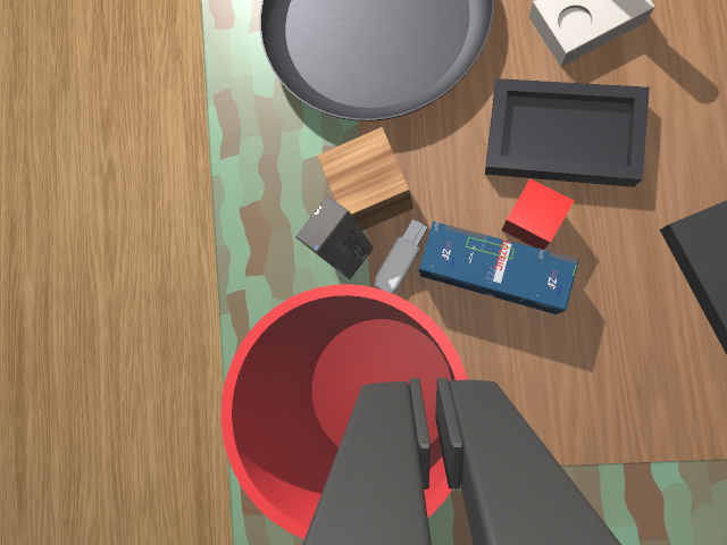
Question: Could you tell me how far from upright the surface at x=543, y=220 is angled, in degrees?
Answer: 90 deg

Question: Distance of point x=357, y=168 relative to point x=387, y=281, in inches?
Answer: 3.1 inches

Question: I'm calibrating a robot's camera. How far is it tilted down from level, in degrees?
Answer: 78 deg

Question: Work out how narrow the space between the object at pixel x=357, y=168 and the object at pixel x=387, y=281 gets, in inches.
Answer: 0.4 inches

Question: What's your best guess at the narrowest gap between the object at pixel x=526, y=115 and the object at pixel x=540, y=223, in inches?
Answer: 0.4 inches

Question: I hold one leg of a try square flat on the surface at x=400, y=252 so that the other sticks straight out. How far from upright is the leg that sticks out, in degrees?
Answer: 1 deg

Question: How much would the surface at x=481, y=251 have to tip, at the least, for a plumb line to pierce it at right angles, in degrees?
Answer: 0 deg

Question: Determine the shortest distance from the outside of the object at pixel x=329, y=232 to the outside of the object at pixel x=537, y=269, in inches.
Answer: 1.5 inches

